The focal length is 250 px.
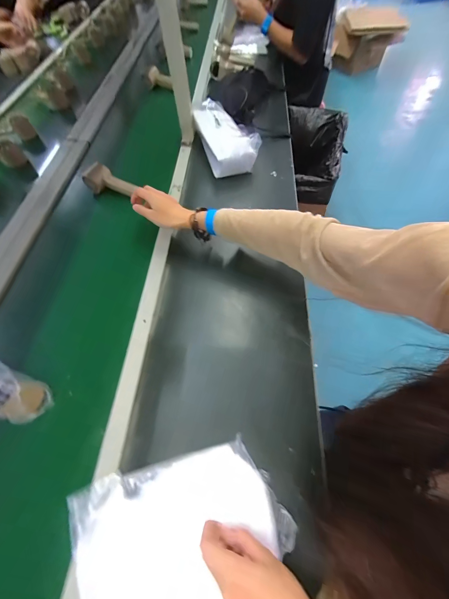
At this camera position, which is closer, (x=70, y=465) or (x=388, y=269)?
(x=388, y=269)

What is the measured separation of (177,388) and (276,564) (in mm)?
292

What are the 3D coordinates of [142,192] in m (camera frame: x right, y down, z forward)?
(-0.171, -0.225, 0.529)

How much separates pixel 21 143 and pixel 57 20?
0.97 metres

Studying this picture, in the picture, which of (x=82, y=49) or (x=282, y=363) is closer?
(x=282, y=363)

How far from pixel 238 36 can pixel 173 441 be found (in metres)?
1.52

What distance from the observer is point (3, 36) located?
1.00 m

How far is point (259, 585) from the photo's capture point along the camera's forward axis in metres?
0.25

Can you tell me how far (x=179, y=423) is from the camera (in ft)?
1.55

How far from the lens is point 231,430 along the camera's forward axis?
0.49 m

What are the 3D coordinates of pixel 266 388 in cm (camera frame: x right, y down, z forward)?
(8.6, 18.4, 52.1)

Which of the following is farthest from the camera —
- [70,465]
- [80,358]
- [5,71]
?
[5,71]

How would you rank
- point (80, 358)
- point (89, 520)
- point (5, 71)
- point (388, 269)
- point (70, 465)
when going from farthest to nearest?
point (5, 71) → point (80, 358) → point (70, 465) → point (89, 520) → point (388, 269)

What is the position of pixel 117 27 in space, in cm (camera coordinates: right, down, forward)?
(-52.7, -133.8, 124.4)

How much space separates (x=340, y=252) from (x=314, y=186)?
69.4 centimetres

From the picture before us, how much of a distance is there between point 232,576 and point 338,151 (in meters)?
1.21

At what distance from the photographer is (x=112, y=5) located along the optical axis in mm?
1269

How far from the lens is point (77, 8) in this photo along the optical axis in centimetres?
121.7

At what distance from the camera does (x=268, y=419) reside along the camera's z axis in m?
0.50

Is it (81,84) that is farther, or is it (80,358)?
(81,84)

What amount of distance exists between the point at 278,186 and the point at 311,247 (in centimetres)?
39.9

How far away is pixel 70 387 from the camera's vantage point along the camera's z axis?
0.45 metres

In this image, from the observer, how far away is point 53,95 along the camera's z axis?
878 millimetres
